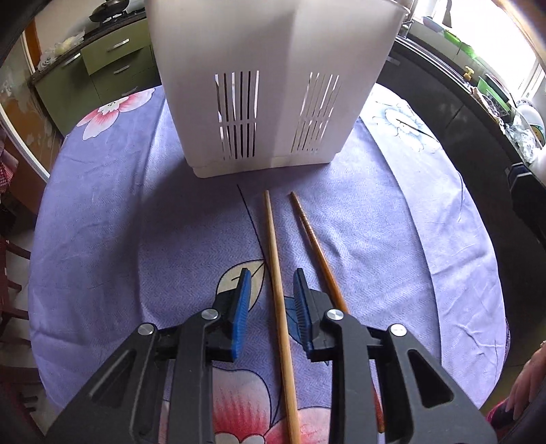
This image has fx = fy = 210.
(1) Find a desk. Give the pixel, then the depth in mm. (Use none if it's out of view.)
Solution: 102,222, 145 millimeters
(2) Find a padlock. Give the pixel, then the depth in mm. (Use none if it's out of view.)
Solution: none
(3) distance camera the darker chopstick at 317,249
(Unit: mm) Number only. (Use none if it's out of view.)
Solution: 150
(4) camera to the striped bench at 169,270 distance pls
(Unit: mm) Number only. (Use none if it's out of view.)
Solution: none
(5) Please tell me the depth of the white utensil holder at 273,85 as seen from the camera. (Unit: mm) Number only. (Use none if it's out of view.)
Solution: 101
